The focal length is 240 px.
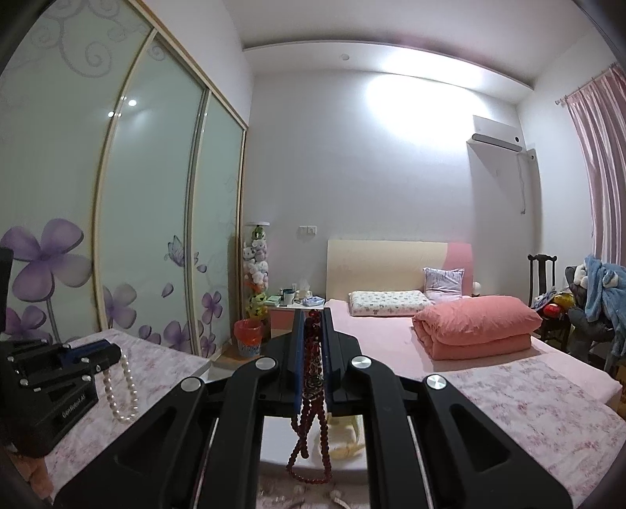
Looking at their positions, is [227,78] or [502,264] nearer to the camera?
[227,78]

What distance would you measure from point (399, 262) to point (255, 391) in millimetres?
2257

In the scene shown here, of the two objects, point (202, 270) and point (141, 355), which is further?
point (202, 270)

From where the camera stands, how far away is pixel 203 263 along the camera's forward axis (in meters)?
1.73

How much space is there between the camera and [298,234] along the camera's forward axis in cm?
234.3

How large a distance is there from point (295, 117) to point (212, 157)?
1090 mm

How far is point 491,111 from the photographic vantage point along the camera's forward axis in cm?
206.3

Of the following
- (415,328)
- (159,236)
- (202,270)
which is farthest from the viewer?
(202,270)

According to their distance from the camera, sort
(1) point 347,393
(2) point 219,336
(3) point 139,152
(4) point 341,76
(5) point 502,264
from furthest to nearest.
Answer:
(4) point 341,76 → (5) point 502,264 → (2) point 219,336 → (3) point 139,152 → (1) point 347,393

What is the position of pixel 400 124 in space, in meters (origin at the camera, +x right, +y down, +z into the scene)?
(0.940, -1.386, 2.211)

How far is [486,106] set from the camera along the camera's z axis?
2069mm

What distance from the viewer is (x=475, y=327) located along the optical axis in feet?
3.15

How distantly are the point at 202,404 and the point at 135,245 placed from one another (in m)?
1.34

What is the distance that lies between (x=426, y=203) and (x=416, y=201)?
10.8cm

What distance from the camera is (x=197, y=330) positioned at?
1584 mm

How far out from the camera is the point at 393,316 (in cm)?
174.6

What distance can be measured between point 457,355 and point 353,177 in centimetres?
184.1

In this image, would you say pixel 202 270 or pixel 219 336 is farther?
pixel 219 336

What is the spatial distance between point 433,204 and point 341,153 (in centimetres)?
105.4

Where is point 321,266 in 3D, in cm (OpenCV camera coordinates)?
(7.7, 11.0, 232.0)

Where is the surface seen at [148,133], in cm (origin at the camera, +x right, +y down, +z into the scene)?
(-92.5, -67.8, 100.2)

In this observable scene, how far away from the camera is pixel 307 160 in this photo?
232.5 cm

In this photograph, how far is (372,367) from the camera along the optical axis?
73mm
